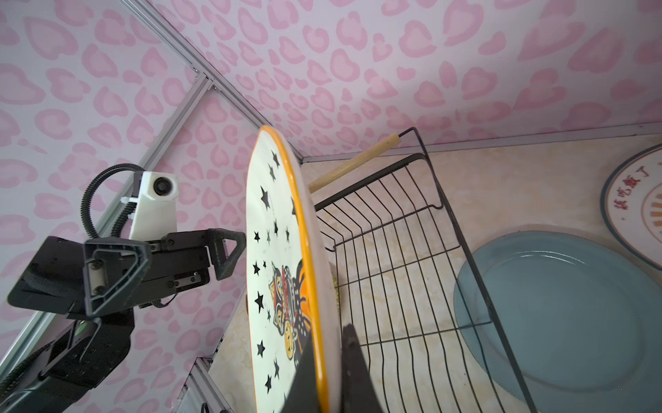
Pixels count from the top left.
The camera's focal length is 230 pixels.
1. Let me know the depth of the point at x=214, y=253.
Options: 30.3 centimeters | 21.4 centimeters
30.3 centimeters
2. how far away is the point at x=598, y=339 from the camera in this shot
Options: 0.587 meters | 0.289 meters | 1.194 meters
0.289 meters
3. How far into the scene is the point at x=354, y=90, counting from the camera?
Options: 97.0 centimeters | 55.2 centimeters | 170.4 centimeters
55.2 centimeters
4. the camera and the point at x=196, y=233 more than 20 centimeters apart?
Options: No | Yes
Yes
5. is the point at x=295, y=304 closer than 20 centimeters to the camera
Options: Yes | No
Yes
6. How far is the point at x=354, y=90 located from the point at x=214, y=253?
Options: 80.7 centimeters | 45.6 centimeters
45.6 centimeters
